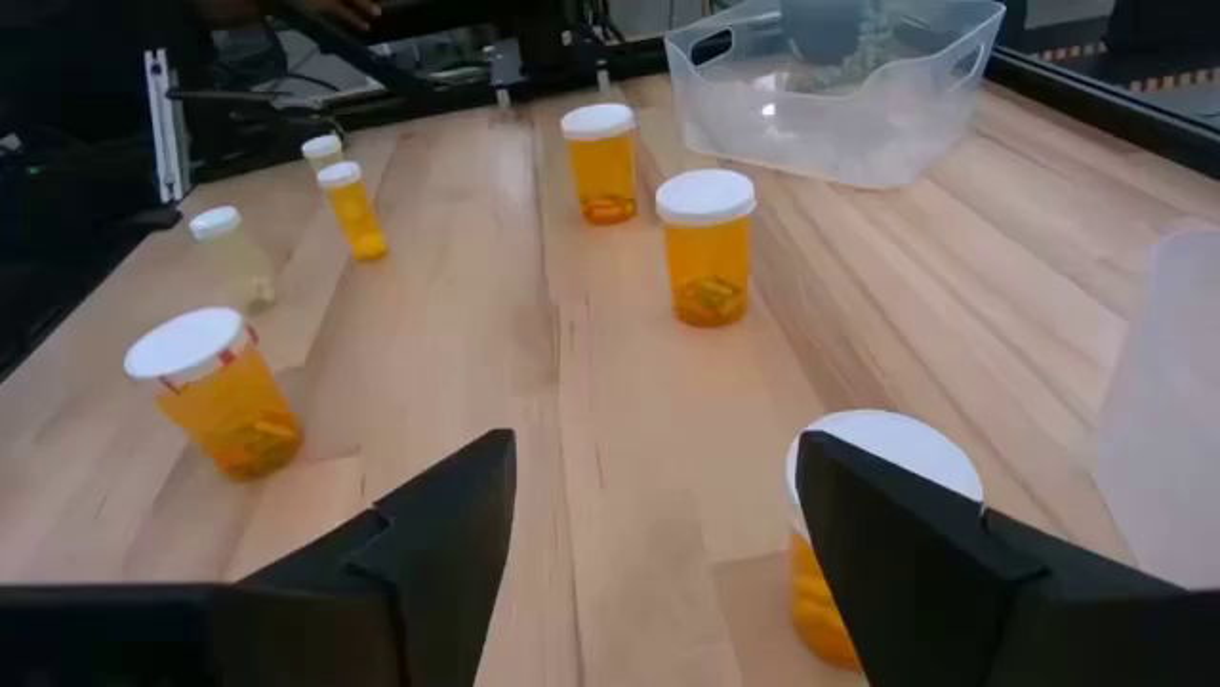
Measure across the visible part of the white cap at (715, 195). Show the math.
Physical size ≈ 4.4 cm
Endpoints: (656, 204), (754, 190)
Apparent size = √((754 - 656)² + (204 - 190)²) = 99 px
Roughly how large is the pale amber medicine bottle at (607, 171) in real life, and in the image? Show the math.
Physical size ≈ 7.4 cm
Endpoints: (594, 105), (617, 222)
Apparent size = √((617 - 594)² + (222 - 105)²) = 119 px
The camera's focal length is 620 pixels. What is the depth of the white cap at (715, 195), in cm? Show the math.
Depth = focal length × physical size / apparent size = 620 × 4.4 / 99 = 27.6 cm
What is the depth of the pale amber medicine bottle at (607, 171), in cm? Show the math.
Depth = focal length × physical size / apparent size = 620 × 7.4 / 119 = 38.6 cm
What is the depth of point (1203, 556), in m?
0.164
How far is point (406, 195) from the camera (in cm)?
50.0
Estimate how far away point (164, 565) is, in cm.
24.0
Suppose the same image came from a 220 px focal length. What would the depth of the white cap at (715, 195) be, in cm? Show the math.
Depth = focal length × physical size / apparent size = 220 × 4.4 / 99 = 9.8 cm
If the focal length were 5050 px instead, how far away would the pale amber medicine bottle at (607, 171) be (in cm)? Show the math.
Depth = focal length × physical size / apparent size = 5050 × 7.4 / 119 = 314.0 cm
